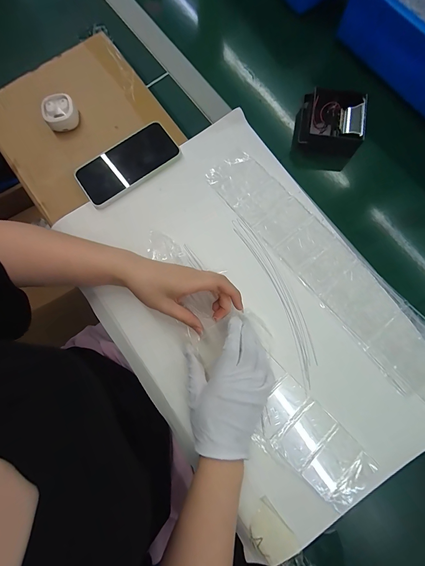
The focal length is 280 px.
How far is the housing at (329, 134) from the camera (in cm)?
45.4
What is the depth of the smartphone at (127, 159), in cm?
42.1
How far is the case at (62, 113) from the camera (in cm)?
44.2
